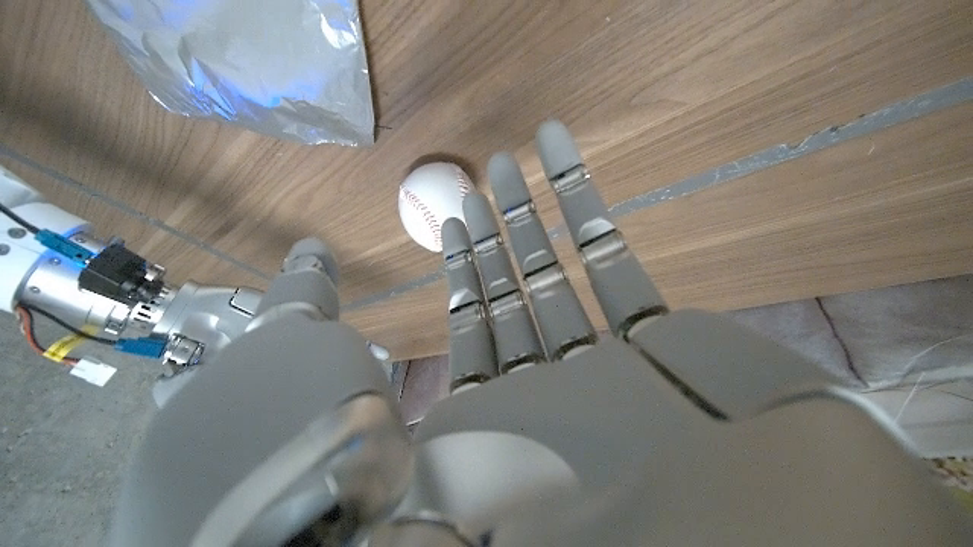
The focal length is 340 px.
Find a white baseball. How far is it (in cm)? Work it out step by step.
Location: (434, 189)
Opposite edges: (408, 233), (460, 168)
Size in pixels = √((460 - 408)² + (233 - 168)²) = 83 px
Real size ≈ 6.7 cm
Distance = focal length · real size / size in pixels = 340 · 6.7 / 83 = 27.4 cm
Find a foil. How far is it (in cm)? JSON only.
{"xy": [254, 63], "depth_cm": 24.4}
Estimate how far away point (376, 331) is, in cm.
69.6
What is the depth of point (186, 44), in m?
0.241
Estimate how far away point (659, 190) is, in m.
0.311
